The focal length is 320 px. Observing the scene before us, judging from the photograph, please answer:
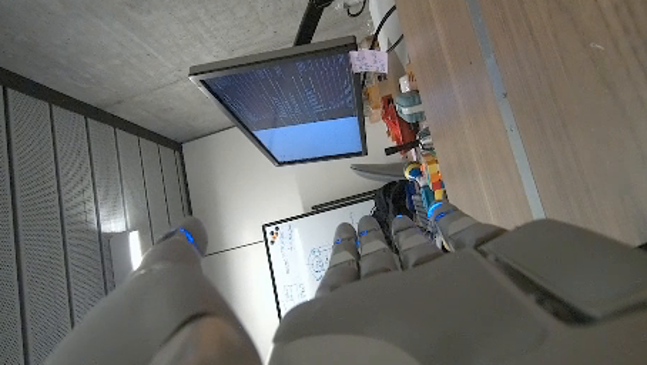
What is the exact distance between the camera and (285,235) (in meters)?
2.11

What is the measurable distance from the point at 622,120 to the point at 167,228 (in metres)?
2.38

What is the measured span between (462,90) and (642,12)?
0.707 ft

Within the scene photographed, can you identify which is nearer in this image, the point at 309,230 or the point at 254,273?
the point at 309,230

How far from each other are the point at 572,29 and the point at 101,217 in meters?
2.03

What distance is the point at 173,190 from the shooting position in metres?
2.31

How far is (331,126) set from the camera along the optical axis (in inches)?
37.61

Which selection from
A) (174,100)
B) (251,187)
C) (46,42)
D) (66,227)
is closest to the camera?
(46,42)

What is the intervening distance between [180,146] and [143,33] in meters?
1.25

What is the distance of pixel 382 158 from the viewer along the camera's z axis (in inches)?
89.51

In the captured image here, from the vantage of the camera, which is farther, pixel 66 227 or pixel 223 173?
pixel 223 173

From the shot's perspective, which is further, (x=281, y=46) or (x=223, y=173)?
(x=223, y=173)

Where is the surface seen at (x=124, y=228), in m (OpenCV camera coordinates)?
(-1.171, 0.252, 1.802)

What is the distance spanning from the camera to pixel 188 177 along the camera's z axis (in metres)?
2.54

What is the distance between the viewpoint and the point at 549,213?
23.0cm

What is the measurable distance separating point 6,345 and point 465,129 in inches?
67.47

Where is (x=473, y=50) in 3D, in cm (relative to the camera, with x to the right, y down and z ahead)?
(13.4, -10.8, 29.3)

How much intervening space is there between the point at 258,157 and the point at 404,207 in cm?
132.9

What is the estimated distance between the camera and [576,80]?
17.6 cm

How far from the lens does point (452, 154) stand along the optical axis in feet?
1.42

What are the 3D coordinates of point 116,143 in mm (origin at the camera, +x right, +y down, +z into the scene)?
(-1264, -216, 1879)

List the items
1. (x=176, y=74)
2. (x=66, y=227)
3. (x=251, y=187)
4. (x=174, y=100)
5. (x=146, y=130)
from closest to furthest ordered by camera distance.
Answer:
(x=66, y=227)
(x=176, y=74)
(x=174, y=100)
(x=146, y=130)
(x=251, y=187)

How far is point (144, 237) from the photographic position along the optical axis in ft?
6.35
